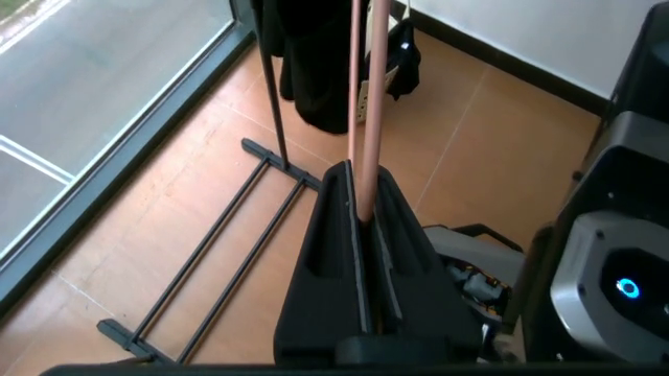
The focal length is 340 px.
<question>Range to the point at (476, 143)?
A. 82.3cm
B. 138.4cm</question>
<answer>B. 138.4cm</answer>
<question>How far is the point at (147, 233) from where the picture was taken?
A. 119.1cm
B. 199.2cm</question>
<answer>A. 119.1cm</answer>
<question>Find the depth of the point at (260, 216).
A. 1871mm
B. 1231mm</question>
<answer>B. 1231mm</answer>
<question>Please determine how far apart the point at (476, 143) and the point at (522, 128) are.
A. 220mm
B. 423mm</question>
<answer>A. 220mm</answer>
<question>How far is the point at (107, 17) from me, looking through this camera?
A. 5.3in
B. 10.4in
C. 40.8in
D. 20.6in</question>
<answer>C. 40.8in</answer>
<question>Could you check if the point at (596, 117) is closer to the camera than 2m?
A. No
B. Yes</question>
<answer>B. Yes</answer>
